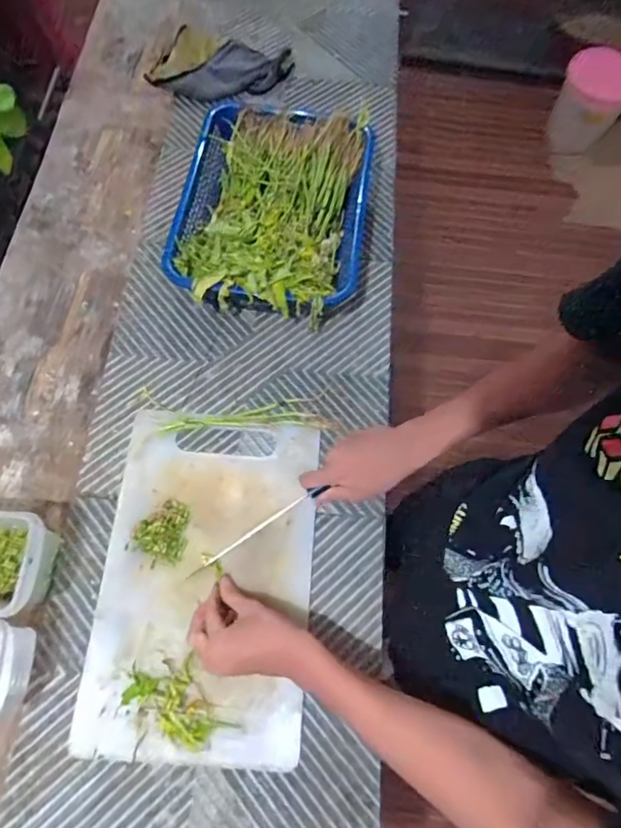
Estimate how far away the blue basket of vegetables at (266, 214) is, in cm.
72.4
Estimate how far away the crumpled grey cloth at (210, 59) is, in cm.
86.0
